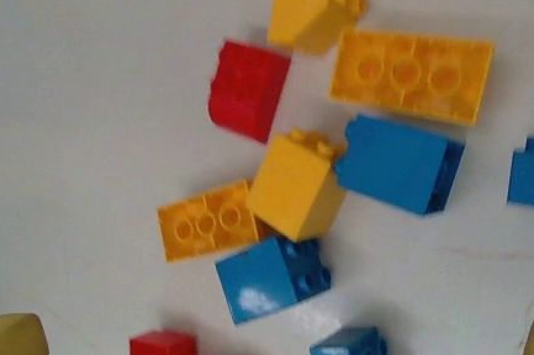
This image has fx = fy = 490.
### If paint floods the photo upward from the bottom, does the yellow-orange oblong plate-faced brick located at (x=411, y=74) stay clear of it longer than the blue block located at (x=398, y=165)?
Yes.

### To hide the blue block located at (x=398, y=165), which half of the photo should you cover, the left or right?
Right.

